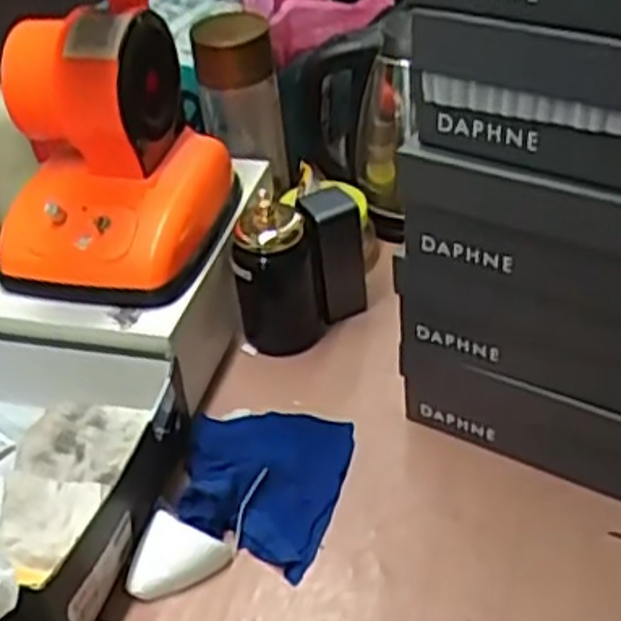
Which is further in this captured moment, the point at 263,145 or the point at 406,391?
the point at 263,145

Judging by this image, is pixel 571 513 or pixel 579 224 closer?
pixel 579 224

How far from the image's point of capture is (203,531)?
768 millimetres

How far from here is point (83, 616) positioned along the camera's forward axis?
2.307 feet

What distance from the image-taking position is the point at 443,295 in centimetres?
75.8

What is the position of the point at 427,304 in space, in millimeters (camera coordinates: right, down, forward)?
(94, -5, 773)

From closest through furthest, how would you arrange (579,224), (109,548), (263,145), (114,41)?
(579,224) → (109,548) → (114,41) → (263,145)

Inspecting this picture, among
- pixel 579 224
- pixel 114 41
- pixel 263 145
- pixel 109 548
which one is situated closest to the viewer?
pixel 579 224

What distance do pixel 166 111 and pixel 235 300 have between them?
7.28 inches

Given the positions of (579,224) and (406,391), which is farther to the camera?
(406,391)

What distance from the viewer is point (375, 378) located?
2.974 feet

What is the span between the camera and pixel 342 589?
746mm

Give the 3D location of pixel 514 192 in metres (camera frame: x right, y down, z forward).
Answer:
(0.139, -0.080, 0.664)

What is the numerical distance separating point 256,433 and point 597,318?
1.069 feet

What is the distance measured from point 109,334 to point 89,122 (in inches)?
7.15

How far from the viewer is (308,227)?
2.979 feet

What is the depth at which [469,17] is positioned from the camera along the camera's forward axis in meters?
0.613

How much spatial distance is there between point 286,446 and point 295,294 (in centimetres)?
16.9

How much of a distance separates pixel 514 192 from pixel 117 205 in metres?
0.372

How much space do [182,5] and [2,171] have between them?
1.043 ft

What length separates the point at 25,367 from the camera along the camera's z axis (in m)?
0.885

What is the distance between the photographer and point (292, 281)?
93.2cm

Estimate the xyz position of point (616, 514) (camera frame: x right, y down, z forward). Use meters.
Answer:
(0.250, 0.167, 0.772)
